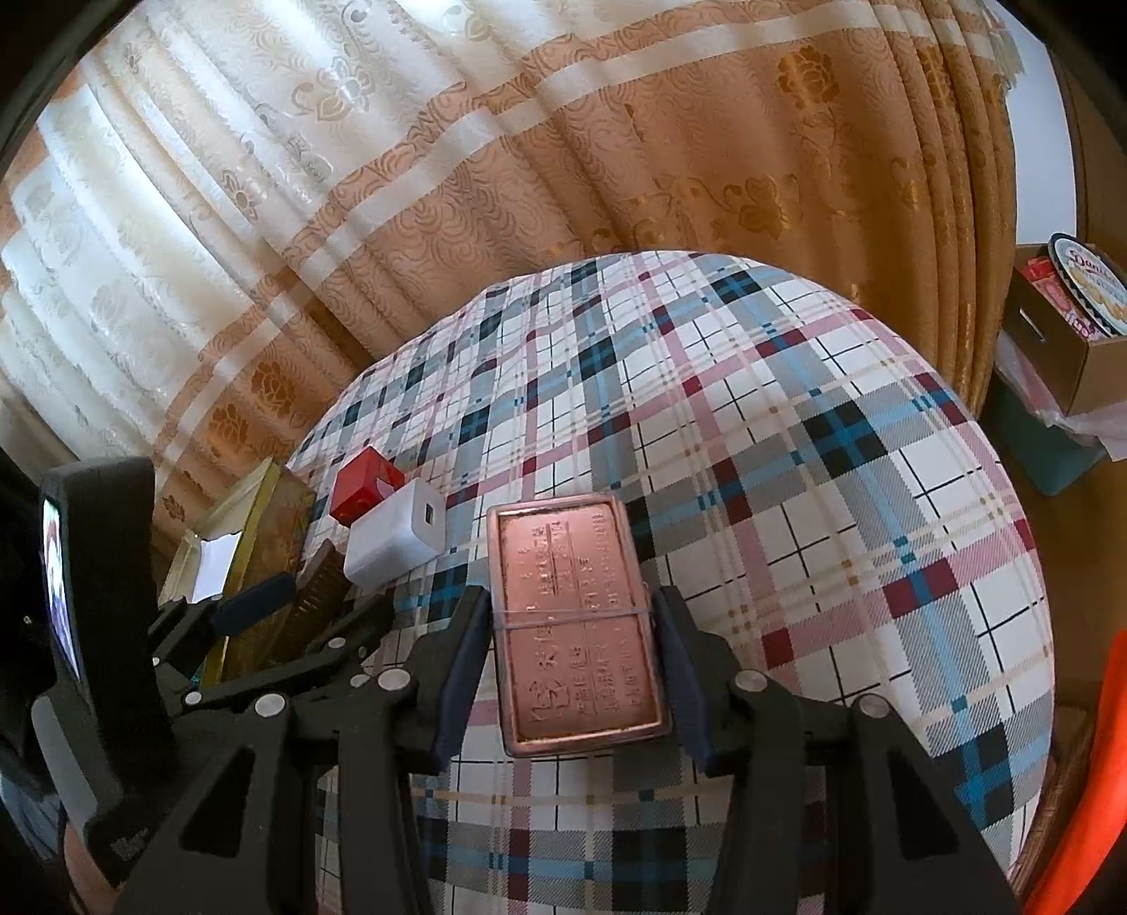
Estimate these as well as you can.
Question: Measure the red block located at (363, 486) to the charger located at (395, 535), straight line.
Answer: 0.048m

Question: Please work out how wide the flat copper-coloured metal case is.
Answer: 0.040m

Question: Compare the depth of the brown bar and the plaid tablecloth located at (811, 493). Which is farther?
Answer: the brown bar

Question: Find the distance between the flat copper-coloured metal case located at (575, 620) and the plaid tablecloth.
Answer: 0.077m

